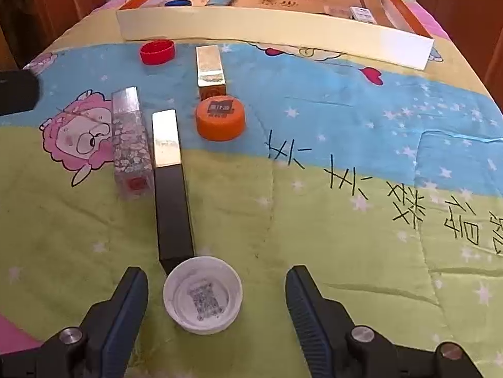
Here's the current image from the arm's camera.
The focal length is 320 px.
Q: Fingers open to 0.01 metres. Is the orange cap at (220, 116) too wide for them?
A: Yes.
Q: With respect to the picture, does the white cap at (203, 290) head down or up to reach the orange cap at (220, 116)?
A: Up.
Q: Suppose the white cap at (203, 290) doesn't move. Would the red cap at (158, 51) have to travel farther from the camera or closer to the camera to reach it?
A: Closer.
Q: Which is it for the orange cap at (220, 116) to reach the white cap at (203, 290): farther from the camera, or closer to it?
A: Closer.
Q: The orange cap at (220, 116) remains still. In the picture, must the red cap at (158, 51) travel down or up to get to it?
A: Down.
